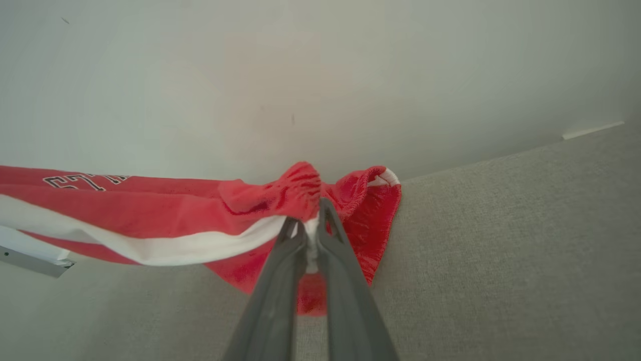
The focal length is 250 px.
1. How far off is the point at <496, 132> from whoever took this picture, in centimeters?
34.9
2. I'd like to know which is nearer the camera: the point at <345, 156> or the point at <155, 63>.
point at <155, 63>
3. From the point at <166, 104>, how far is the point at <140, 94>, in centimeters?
3.3
